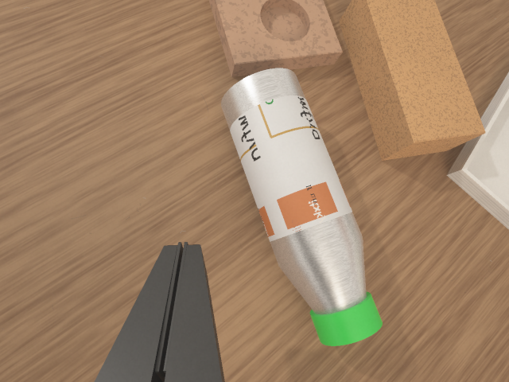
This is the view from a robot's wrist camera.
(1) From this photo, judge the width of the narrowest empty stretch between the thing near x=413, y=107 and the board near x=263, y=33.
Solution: ~0.5in
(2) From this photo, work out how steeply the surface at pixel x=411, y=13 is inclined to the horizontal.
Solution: ~0°
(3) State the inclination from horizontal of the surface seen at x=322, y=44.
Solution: ~0°
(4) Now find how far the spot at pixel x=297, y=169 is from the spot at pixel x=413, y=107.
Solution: ~3.5in
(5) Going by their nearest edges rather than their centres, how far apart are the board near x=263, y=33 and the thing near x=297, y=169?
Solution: ~0.9in
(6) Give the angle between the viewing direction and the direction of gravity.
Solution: ~19°
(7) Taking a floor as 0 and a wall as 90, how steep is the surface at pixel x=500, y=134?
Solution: ~0°
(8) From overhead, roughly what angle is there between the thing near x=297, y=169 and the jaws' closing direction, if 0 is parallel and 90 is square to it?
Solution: ~71°
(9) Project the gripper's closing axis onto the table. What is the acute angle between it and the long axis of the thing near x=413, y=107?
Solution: ~79°
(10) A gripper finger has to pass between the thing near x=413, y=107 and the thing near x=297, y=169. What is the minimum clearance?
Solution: ~2.0in
